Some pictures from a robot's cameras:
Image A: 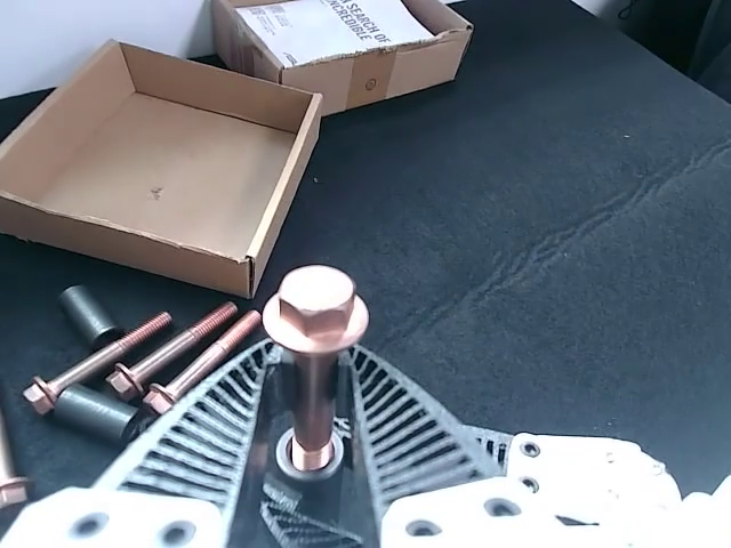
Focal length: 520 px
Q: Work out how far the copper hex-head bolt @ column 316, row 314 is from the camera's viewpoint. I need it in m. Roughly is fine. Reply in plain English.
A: It's 0.11 m away.
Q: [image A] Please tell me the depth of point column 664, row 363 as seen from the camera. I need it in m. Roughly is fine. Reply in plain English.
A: Depth: 0.35 m.
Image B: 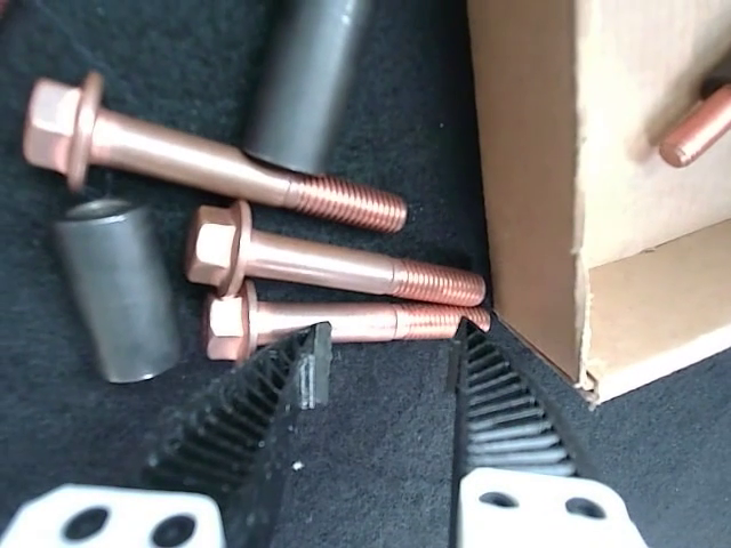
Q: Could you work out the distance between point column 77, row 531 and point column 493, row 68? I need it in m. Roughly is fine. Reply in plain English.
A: The distance is about 0.13 m.
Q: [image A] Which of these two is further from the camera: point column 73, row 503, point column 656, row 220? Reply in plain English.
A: Probably point column 656, row 220.
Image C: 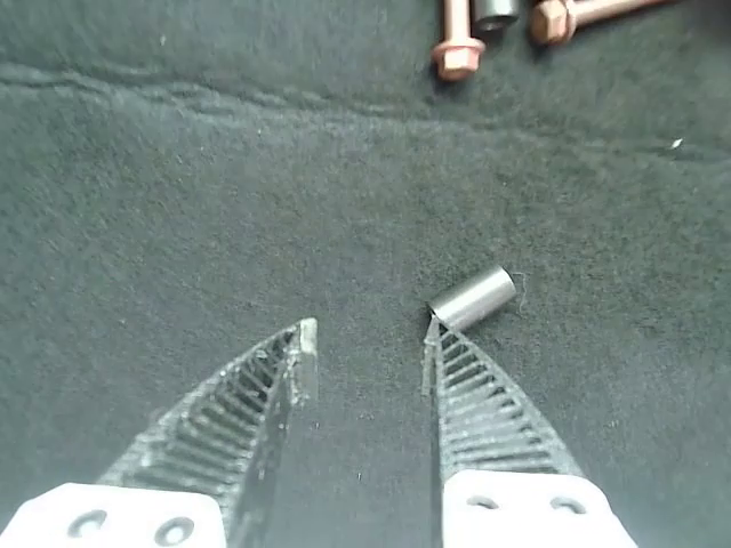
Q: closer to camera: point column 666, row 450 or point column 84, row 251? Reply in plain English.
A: Point column 84, row 251 is nearer the lens.
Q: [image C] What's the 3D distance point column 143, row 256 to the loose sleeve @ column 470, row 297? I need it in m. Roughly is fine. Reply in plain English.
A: Just about 0.13 m.
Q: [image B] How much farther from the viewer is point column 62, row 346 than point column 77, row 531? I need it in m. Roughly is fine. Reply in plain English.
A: 0.07 m more distance.
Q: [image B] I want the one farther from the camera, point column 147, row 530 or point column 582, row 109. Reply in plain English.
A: Point column 582, row 109, it's more distant.
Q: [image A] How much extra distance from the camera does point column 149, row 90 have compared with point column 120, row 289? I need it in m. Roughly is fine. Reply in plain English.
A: Depth difference is 0.10 m.
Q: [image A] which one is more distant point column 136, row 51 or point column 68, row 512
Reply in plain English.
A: Point column 136, row 51 is the more distant one.
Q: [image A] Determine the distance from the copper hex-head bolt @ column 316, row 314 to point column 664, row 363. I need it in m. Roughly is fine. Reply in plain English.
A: About 0.33 m.
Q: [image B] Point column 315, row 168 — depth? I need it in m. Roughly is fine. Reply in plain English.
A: The depth is 0.12 m.
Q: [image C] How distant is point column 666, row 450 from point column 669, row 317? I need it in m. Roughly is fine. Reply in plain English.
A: I get 0.06 m.
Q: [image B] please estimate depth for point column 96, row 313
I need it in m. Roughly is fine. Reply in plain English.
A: That's 0.12 m.
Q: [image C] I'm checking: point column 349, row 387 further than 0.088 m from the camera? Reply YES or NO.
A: YES
